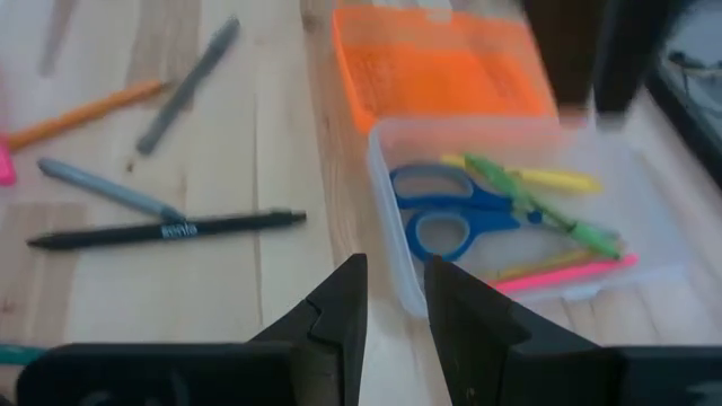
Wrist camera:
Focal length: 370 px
1. Robot, how far forward along the approach axis is the black pen located at <71, 240> from your fingertips?
A) 15.5 centimetres
B) 8.0 centimetres
B)
2. Estimate the straight-line distance from the gripper tips to the grey pen located at <227, 34>.
A) 28.6 centimetres
B) 7.0 centimetres
C) 14.2 centimetres
D) 3.5 centimetres
A)
3. Left or right: which way must the jaws travel to line up with the black pen located at <71, 240>?
A) right
B) left
B)
